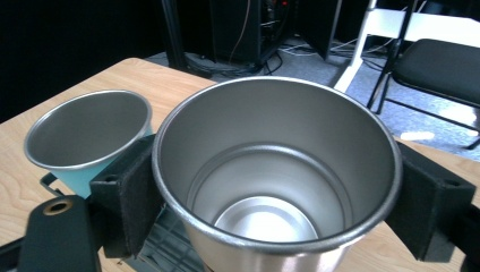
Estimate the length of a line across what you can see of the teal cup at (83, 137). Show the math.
Real size: about 8.4 cm
Edges: (50, 171), (129, 91)
Size in pixels = sqrt((129 - 50)^2 + (171 - 91)^2) = 112 px
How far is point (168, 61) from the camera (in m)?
1.686
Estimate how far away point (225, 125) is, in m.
0.108
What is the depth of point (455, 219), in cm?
6.3
